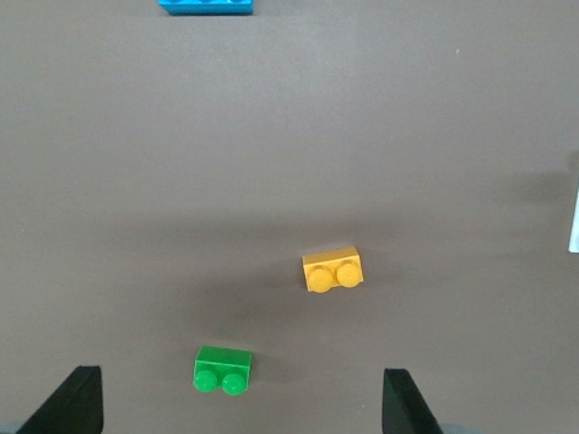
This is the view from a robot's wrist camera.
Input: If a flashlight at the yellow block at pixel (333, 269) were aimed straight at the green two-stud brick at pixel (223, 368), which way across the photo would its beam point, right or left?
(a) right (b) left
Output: b
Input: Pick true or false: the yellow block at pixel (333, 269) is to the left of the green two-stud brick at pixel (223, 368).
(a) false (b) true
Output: a
